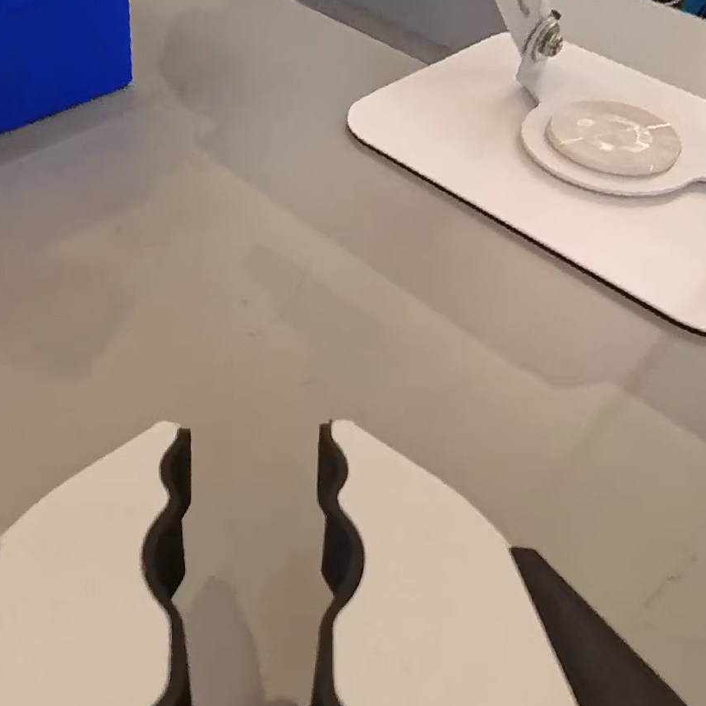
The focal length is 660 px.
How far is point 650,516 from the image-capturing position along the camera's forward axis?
0.224m

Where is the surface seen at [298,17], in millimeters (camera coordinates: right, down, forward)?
(-40, -203, 462)

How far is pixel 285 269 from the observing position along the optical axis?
0.291 metres

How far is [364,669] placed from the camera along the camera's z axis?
7.1 cm

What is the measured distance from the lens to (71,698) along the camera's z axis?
62 millimetres

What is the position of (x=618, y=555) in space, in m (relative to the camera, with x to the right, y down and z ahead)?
(0.081, 0.065, 0.212)

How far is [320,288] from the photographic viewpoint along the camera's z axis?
0.285 meters

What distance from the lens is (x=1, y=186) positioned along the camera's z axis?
1.019 ft

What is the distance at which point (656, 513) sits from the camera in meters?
0.225

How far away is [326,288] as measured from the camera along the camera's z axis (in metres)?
0.285

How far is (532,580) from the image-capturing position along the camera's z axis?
0.087 m

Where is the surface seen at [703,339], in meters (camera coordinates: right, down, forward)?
(0.134, -0.001, 0.288)
